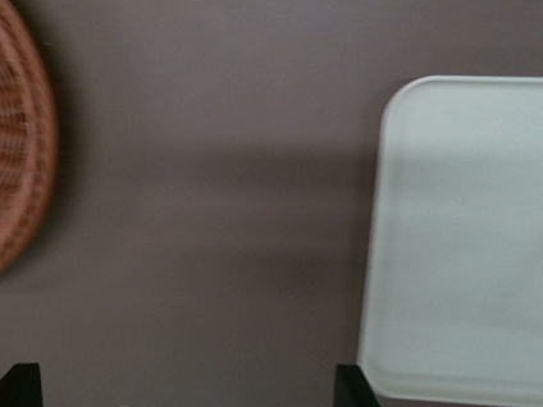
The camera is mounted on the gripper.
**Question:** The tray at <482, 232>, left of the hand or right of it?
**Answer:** right

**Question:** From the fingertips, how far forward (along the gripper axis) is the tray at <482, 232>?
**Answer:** roughly 222 mm

